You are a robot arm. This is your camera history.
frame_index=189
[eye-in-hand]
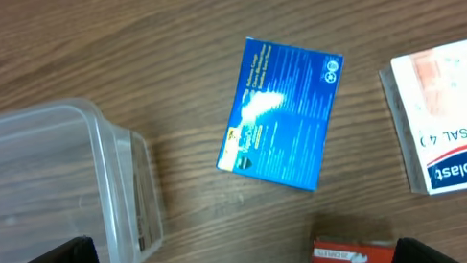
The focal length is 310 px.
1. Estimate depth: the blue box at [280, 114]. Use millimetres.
250 mm
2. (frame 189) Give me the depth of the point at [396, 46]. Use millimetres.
274 mm
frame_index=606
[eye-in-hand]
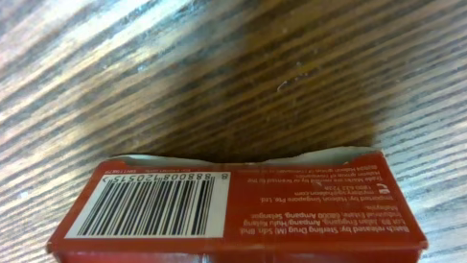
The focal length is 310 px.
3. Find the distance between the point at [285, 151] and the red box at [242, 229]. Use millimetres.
27 mm
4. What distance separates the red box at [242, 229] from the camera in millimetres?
59 mm
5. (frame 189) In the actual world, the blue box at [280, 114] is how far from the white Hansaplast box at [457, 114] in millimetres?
131 mm
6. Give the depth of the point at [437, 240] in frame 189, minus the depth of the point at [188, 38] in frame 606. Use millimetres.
185 mm
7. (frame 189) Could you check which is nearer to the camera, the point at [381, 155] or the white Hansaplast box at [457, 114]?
the white Hansaplast box at [457, 114]
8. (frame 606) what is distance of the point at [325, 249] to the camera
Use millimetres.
55 mm
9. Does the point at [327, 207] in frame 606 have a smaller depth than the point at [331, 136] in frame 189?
yes
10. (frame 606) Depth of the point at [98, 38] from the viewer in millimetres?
65 mm
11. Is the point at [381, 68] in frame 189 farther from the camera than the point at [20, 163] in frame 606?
yes
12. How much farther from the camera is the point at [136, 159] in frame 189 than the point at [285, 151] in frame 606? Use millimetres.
164 mm
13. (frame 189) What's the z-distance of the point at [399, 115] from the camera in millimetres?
250 mm
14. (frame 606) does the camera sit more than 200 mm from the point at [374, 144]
no
